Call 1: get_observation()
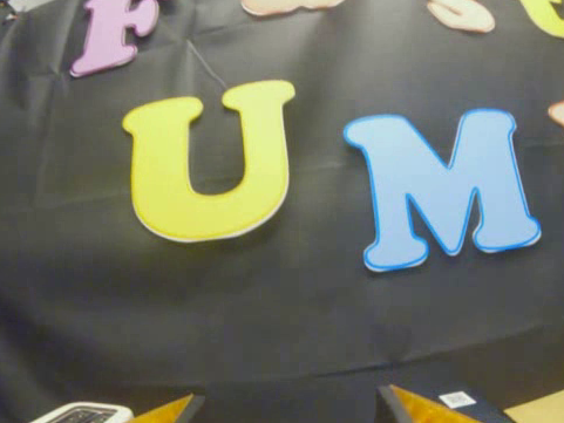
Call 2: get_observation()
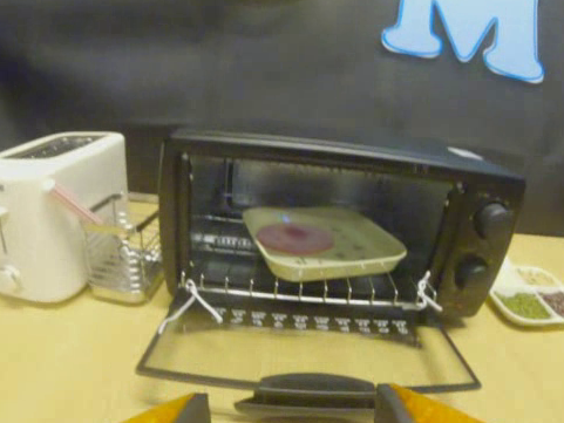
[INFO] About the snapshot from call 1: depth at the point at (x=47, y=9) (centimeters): 92.2
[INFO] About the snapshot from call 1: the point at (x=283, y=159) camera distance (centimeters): 67.5
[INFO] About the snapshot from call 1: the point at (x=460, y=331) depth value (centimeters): 57.9
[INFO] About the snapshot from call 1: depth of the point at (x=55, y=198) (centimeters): 69.6
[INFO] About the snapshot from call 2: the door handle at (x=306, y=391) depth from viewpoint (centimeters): 24.6
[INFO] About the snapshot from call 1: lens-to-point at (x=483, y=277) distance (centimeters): 59.8
